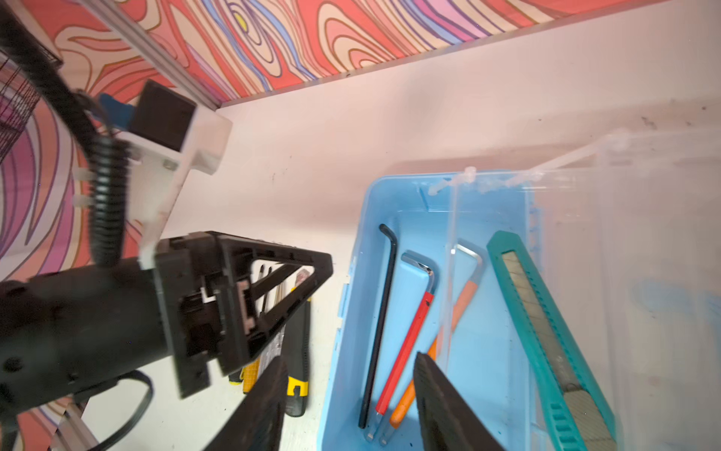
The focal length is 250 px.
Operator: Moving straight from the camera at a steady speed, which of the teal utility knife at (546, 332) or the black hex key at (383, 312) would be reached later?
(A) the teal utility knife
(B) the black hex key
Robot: (B)
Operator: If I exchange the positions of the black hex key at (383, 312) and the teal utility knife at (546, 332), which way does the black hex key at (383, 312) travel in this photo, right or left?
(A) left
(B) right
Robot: (B)
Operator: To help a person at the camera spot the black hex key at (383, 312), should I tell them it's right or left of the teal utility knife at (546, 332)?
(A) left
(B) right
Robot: (A)
